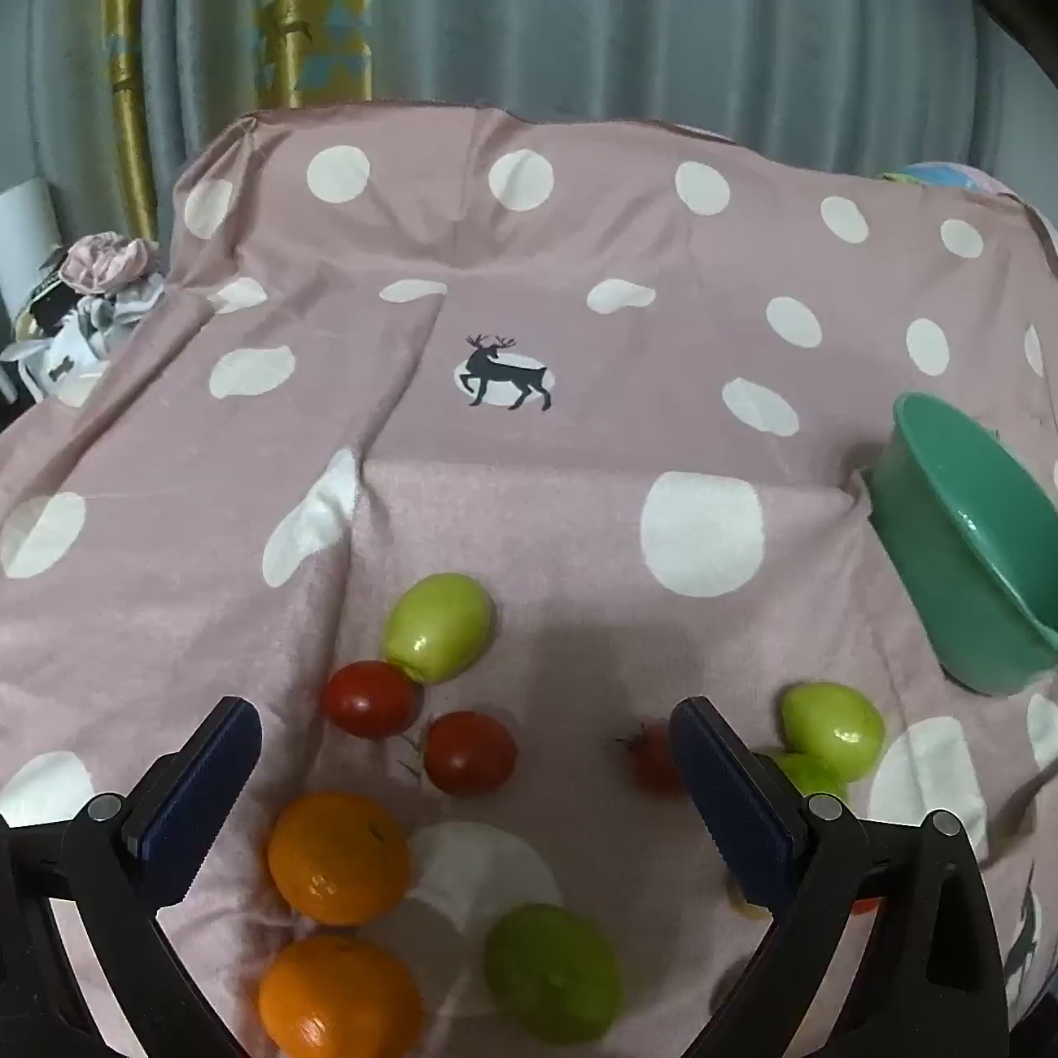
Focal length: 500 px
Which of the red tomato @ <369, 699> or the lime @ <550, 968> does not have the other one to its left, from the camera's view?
The red tomato.

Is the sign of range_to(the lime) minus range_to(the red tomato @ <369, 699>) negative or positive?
Negative.

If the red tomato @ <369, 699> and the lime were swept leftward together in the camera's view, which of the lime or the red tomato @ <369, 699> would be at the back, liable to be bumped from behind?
The lime.

